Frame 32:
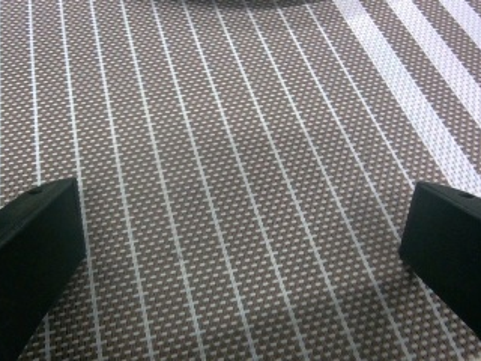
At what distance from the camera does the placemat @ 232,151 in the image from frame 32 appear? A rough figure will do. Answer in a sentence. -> The placemat @ 232,151 in the image from frame 32 is at a depth of 11 cm.
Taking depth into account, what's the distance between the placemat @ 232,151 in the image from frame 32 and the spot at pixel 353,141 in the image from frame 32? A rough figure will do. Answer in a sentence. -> Between the placemat @ 232,151 in the image from frame 32 and the spot at pixel 353,141 in the image from frame 32, the distance is 4 cm.
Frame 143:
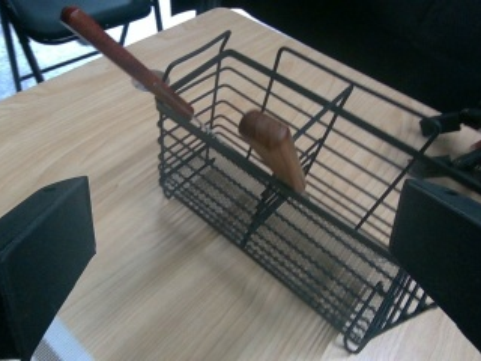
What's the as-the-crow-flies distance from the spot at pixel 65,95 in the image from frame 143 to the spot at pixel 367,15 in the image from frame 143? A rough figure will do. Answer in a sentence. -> In the real scene, the spot at pixel 65,95 in the image from frame 143 and the spot at pixel 367,15 in the image from frame 143 are separated by 121 cm, point to point.
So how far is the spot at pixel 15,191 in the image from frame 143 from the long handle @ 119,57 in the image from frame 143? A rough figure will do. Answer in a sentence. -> The distance separating the spot at pixel 15,191 in the image from frame 143 and the long handle @ 119,57 in the image from frame 143 is roughly 20 cm.
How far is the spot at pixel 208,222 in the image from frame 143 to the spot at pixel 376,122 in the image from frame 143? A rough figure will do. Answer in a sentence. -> The 3D distance between the spot at pixel 208,222 in the image from frame 143 and the spot at pixel 376,122 in the image from frame 143 comes to 27 cm.
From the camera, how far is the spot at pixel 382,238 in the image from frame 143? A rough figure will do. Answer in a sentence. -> Along the camera's viewing axis, the spot at pixel 382,238 in the image from frame 143 is 33 cm out.
